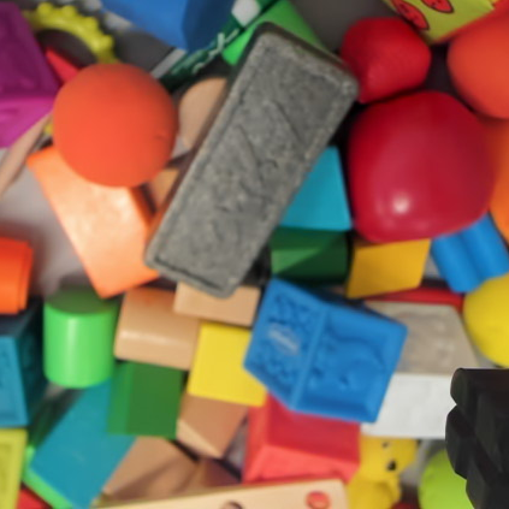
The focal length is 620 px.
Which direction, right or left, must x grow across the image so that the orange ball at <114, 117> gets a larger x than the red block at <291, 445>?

left

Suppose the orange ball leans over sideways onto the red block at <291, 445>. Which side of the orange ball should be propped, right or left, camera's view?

right

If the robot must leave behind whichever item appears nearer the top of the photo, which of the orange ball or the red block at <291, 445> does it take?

the red block

